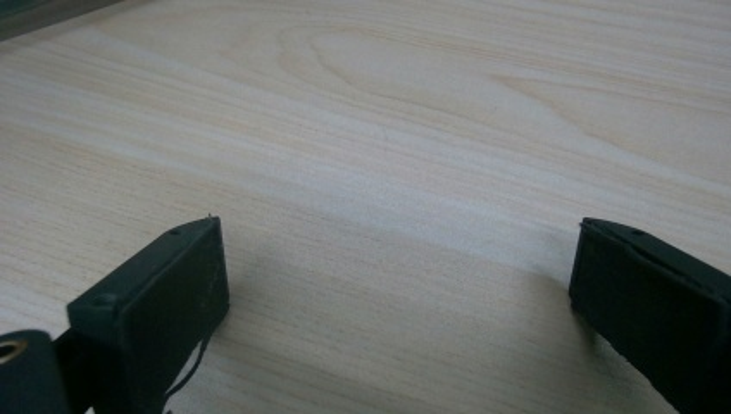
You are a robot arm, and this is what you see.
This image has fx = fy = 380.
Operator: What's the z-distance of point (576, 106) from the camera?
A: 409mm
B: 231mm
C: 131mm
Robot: C
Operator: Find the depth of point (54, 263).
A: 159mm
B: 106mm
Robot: B
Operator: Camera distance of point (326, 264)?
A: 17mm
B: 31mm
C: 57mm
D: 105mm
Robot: D
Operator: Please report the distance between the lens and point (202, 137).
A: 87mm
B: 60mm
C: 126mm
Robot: C
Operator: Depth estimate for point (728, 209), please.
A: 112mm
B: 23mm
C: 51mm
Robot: A
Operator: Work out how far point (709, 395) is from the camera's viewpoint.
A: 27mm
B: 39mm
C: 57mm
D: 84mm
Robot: C
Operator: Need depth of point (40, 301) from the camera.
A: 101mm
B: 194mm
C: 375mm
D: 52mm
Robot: A
